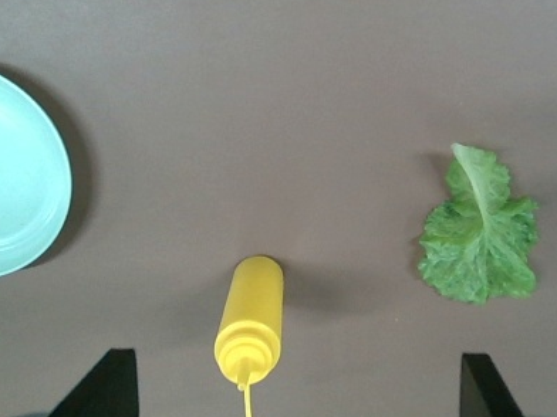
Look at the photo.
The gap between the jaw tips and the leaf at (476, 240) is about 36.3 centimetres.
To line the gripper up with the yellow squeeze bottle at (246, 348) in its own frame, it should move 5.2 centimetres to the left and 9.2 centimetres down.
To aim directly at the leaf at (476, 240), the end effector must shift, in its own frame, down.
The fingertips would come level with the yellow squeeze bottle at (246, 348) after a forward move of 20.9 centimetres.
